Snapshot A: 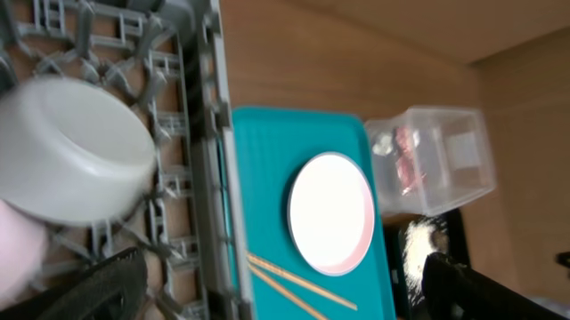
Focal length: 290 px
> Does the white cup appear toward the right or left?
Left
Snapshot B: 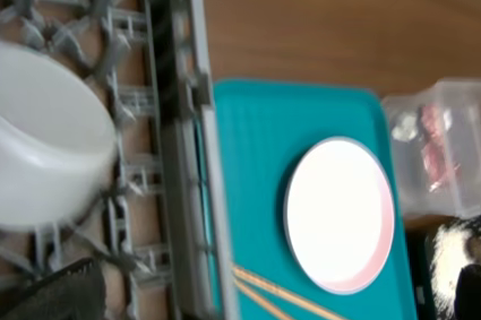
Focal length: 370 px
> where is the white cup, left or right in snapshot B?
Left
